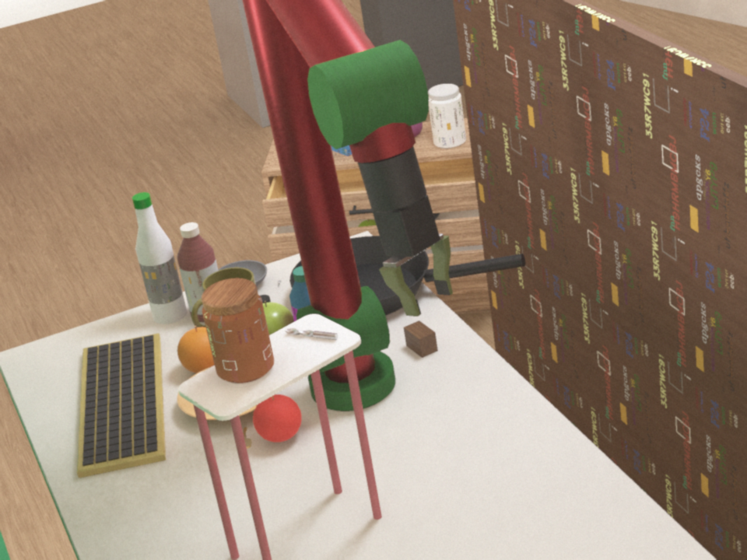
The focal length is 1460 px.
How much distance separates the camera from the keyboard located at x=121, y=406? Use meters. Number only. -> 2.26
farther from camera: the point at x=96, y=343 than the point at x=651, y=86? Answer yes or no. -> Yes.
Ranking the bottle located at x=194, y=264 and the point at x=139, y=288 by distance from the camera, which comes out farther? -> point at x=139, y=288
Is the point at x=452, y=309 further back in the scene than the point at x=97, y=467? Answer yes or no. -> Yes.
